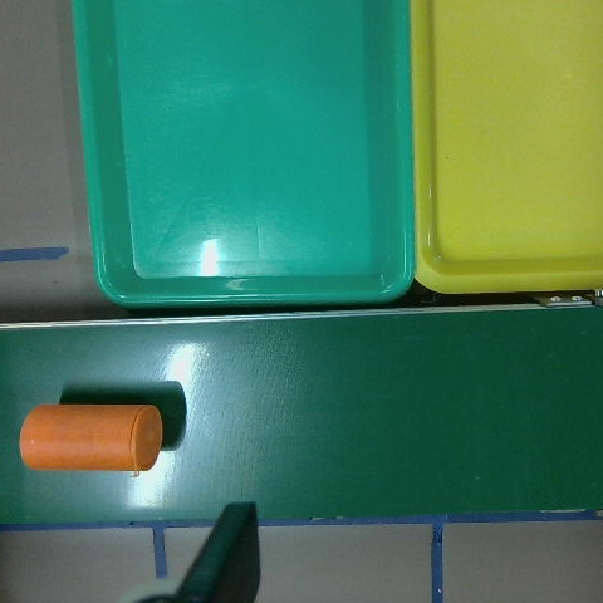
Measured against the claw, the orange cylinder at pixel (63, 436) lies left.
